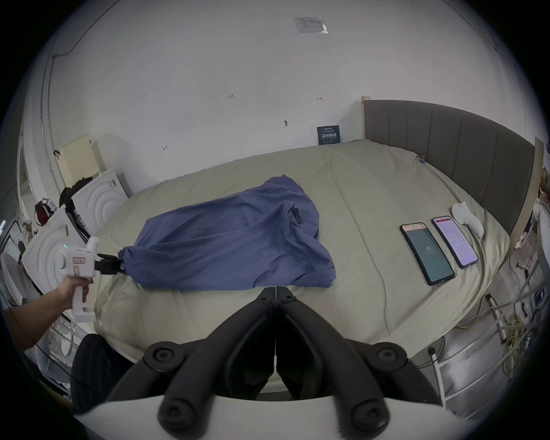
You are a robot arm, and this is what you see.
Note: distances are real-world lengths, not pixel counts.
### dist the point at 221,279 to the point at 231,101?
Somewhere around 115.1 cm.

### Give the depth of the point at 280,223 relative to the camera.
That's 33.7 cm.

### distance camera the point at 195,92
About 84.2 cm from the camera.

### Depth of the point at 315,288 from the viewer?
25.4 cm or so.

### Can you tell if the point at 231,101 is closer to the camera than the point at 221,279? True or false?
False

